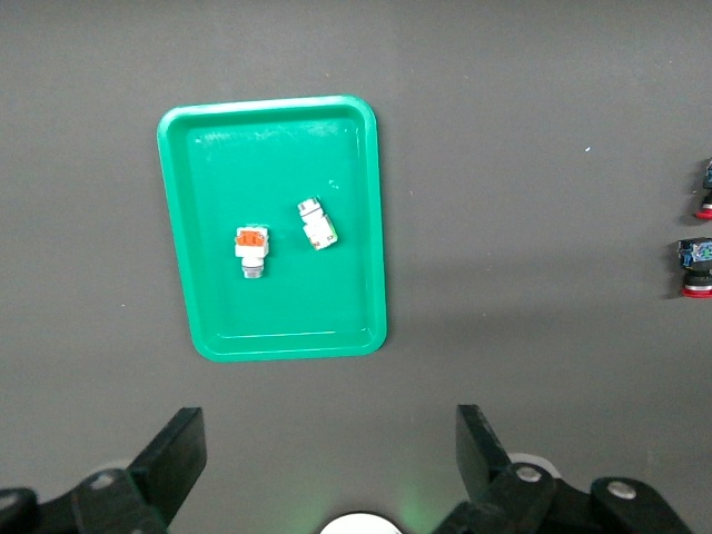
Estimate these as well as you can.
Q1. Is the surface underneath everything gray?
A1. Yes, it is gray.

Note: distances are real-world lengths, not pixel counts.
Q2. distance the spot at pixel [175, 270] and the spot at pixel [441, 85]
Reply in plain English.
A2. I get 422 mm.

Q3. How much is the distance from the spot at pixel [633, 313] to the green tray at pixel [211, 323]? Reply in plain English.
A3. It comes to 585 mm.

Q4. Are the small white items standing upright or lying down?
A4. They look like they are lying down flat.

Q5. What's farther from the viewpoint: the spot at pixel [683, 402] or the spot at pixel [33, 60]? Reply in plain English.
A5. I'd go with the spot at pixel [683, 402].

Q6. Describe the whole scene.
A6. A green tray holding two small, mostly white items sits on a gray surface. Two dark items with red and white bands are at the right edge of the view. Black gripper parts and a bright white rounded shape show along the bottom.

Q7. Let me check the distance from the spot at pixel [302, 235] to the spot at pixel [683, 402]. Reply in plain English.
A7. Around 608 mm.

